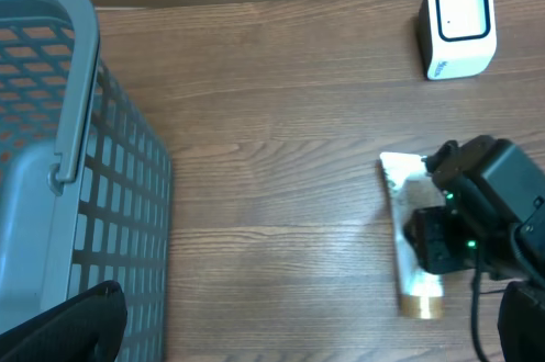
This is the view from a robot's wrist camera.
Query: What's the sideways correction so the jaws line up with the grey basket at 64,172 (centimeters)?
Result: My estimate is 15.4 cm left.
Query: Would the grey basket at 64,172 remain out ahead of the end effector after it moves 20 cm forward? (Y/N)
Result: N
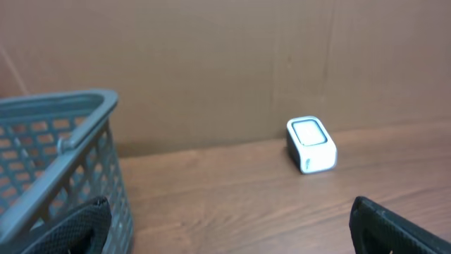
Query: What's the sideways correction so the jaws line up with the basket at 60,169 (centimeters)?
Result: My estimate is 14.1 cm left.
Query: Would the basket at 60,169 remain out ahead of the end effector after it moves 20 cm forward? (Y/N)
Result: N
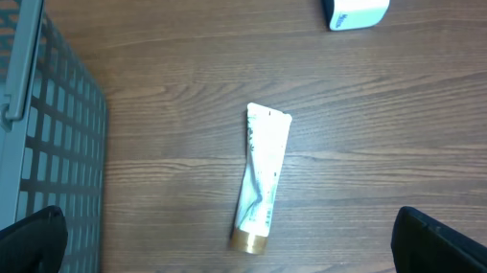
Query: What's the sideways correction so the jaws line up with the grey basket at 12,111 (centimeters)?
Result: My estimate is 15.5 cm left.
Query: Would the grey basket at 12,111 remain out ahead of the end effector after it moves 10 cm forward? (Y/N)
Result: Y
